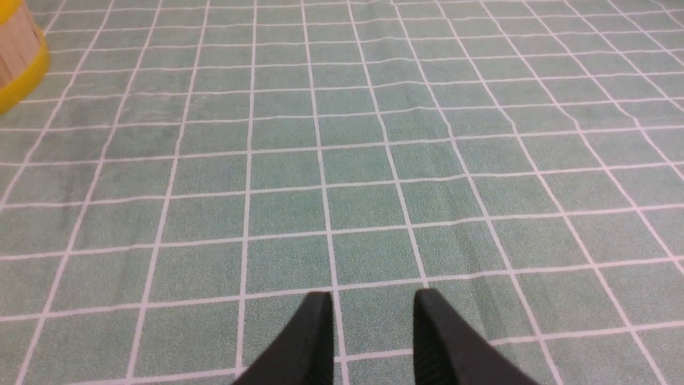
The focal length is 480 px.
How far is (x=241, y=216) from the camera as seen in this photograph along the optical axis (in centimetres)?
29.1

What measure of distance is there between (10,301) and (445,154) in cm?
26.7

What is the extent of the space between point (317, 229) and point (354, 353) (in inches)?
3.22

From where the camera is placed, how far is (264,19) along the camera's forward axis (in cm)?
48.5

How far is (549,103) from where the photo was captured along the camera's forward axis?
1.257 ft

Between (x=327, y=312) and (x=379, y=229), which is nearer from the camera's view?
(x=327, y=312)

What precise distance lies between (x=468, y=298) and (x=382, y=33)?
303 mm

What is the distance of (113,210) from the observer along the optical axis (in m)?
0.293

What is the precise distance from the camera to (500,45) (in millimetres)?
452

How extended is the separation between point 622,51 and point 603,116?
0.120m

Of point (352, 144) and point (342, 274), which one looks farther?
point (352, 144)

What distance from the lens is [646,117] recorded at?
14.63 inches

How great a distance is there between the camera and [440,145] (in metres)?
0.343

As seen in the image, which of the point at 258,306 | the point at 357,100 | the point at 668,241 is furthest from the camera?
the point at 357,100

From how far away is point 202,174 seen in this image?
0.318 metres

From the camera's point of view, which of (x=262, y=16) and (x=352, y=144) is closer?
(x=352, y=144)

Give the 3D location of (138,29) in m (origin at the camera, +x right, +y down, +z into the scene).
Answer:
(-0.204, -0.164, 0.465)

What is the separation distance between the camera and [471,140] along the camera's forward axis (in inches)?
13.68

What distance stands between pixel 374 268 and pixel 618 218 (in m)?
0.154

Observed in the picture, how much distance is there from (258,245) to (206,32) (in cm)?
27.8

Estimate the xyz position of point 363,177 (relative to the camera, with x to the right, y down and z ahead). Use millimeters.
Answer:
(7, -16, 318)

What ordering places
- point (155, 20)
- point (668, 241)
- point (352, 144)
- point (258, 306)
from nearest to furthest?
point (258, 306) < point (668, 241) < point (352, 144) < point (155, 20)

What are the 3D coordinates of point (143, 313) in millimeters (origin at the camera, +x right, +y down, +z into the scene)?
(-104, 56, 242)
